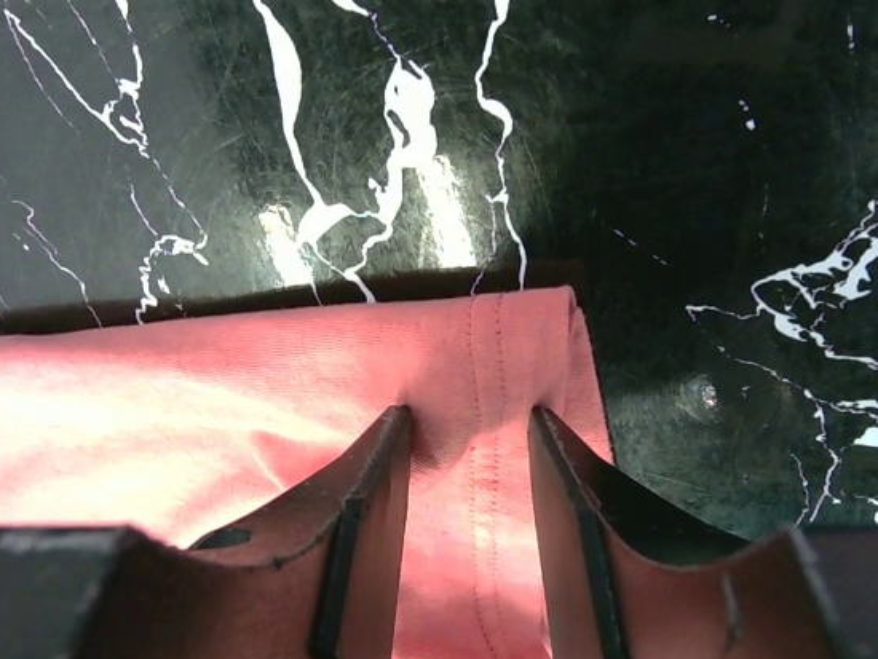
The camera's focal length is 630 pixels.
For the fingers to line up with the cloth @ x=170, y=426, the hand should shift 8.9 centimetres to the left.
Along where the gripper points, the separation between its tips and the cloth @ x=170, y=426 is 1.8 centimetres.
